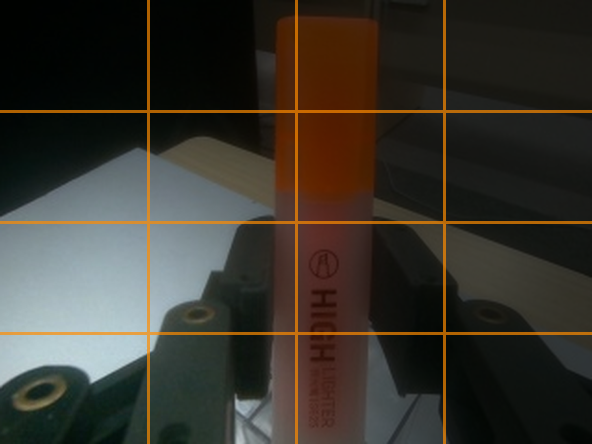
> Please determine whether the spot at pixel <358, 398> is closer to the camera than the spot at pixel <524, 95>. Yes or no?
yes
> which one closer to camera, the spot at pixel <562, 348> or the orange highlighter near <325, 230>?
the orange highlighter near <325, 230>
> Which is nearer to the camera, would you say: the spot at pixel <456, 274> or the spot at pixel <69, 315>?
the spot at pixel <69, 315>
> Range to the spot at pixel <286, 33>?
about 7.3 cm
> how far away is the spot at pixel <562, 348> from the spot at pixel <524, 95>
about 133.8 cm
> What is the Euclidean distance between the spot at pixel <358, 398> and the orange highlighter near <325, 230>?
about 3.7 cm
